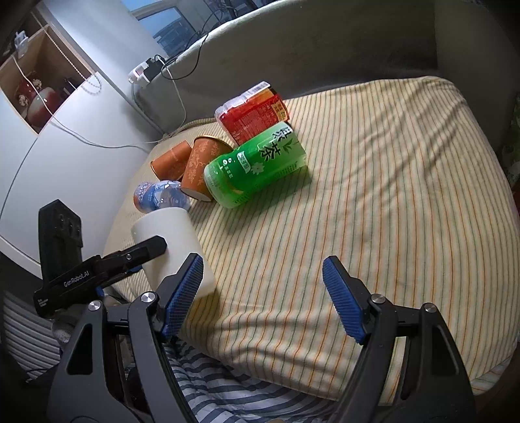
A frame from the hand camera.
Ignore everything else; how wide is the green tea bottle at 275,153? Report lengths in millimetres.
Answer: 56
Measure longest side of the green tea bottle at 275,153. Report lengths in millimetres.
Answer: 114
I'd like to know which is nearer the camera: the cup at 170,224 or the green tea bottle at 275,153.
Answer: cup
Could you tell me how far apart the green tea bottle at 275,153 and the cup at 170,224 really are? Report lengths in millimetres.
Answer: 133
